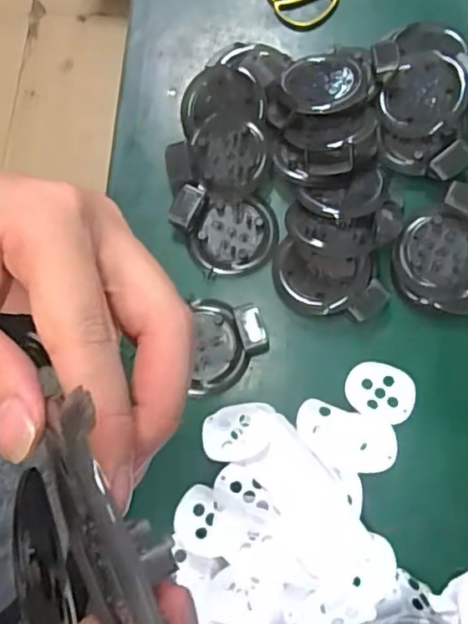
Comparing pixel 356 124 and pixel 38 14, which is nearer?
pixel 356 124

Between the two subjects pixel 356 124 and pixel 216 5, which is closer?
pixel 356 124

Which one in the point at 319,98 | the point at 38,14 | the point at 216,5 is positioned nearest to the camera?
the point at 319,98

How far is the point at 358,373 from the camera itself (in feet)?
1.793

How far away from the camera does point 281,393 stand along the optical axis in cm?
55.2

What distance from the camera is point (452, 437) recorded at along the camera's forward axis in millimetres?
543

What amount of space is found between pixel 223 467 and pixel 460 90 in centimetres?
41.2

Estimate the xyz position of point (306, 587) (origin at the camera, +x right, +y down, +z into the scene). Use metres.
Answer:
(0.058, 0.218, 0.484)

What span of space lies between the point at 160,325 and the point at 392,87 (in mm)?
515

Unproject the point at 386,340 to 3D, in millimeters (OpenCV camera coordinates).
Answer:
(144, 26, 556)

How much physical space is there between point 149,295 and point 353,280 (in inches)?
15.59

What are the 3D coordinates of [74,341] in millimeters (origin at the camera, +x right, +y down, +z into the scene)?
(-40, 7, 154)

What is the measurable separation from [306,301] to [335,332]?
0.136 ft

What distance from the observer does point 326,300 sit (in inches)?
21.66

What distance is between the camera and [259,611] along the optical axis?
49.8 centimetres

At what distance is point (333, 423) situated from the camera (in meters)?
0.533

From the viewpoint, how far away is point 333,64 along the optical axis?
1.974 feet

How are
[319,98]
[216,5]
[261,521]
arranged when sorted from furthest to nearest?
[216,5]
[319,98]
[261,521]

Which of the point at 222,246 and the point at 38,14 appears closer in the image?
the point at 222,246

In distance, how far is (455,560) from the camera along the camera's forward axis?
52.0 centimetres

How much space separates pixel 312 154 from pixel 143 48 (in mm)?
245

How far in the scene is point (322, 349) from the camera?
22.08 inches

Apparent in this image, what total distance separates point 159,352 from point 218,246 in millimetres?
423
